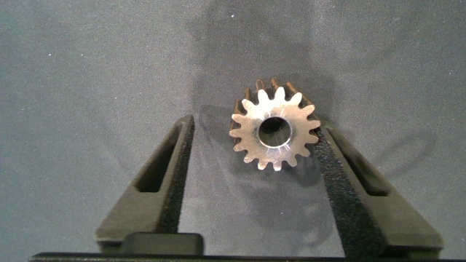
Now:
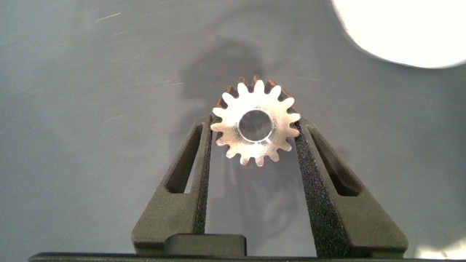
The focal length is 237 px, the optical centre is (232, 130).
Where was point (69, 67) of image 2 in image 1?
[160, 77]
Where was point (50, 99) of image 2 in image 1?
[130, 111]
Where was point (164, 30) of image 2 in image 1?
[295, 50]
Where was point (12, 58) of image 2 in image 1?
[93, 55]
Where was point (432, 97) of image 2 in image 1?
out of view
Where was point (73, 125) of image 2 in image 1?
[150, 145]
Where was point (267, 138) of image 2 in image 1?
moved
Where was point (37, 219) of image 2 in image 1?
[94, 231]
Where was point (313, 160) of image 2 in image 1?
on the gripper
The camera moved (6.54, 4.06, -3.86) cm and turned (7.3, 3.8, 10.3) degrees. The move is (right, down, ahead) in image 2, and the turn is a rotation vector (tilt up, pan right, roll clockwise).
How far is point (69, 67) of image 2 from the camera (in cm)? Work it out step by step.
Match in image 1: (160, 77)
Lens distortion: small
Corrected for the turn = (160, 77) rotated by (-7.3, -3.8, -10.3) degrees = (138, 122)
Parallax in x = 138 - 69 = 69 px
Pixels from centre = 138 - 232 = -94 px
Depth = (focal length × move right - pixels from centre × move ahead) / parallax = (237 × 6.54 - (-94) × (-3.86)) / 69 = (1549.98 - 362.84) / 69 = 1187.14 / 69 = 17.2 cm
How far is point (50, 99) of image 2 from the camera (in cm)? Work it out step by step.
Match in image 1: (130, 111)
Lens distortion: small
Corrected for the turn = (130, 111) rotated by (-7.3, -3.8, -10.3) degrees = (111, 162)
Parallax in y = 162 - 99 = 63 px
Pixels from centre = 162 - 130 = 32 px
Depth = (focal length × move down - pixels from centre × move ahead) / parallax = (237 × 4.06 - 32 × (-3.86)) / 63 = (962.22 - (-123.52)) / 63 = 1085.74 / 63 = 17.2 cm
